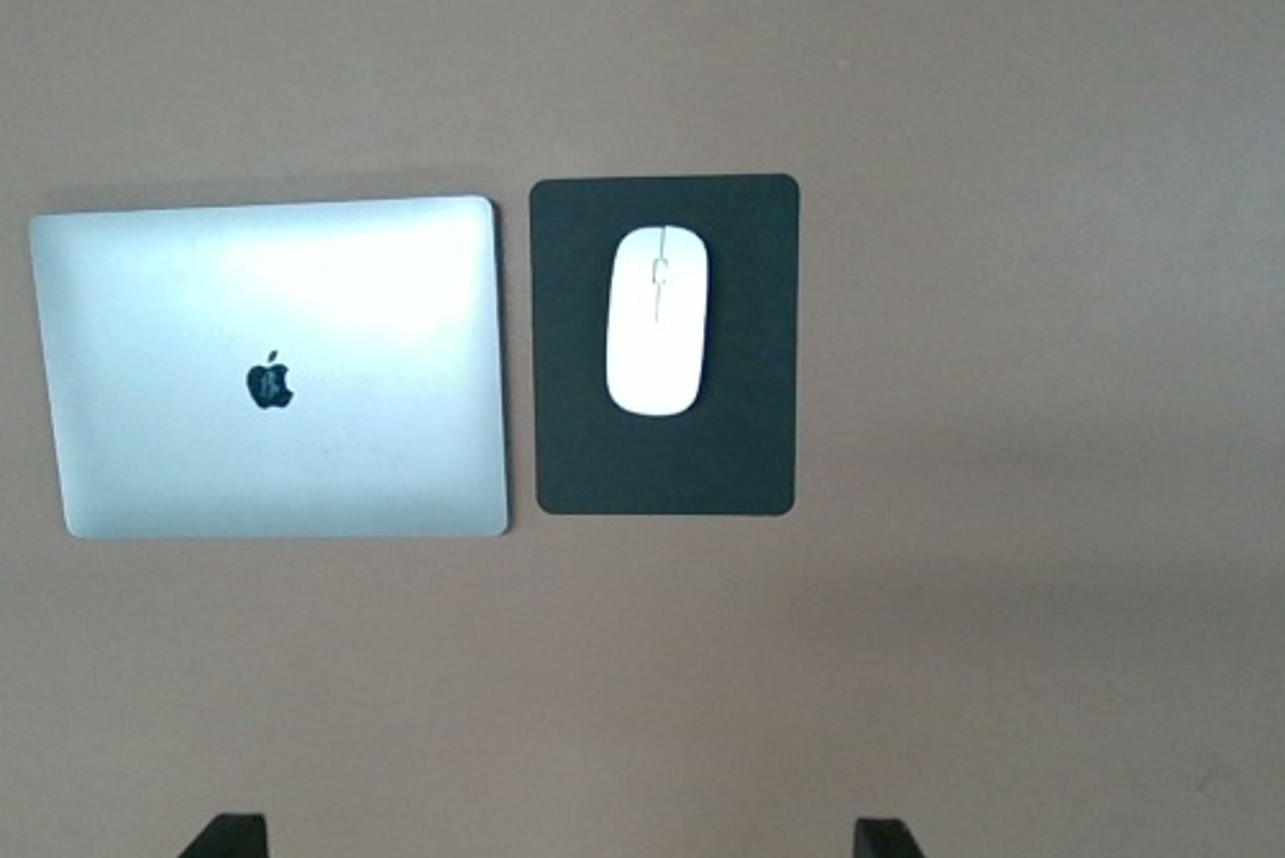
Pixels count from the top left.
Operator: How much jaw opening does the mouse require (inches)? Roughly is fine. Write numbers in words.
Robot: two inches
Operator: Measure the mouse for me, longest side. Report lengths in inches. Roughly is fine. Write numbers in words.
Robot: four inches
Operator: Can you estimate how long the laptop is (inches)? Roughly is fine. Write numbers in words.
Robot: twelve inches
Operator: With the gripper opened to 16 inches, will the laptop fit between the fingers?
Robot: yes
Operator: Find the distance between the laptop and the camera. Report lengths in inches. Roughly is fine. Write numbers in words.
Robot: twenty-five inches
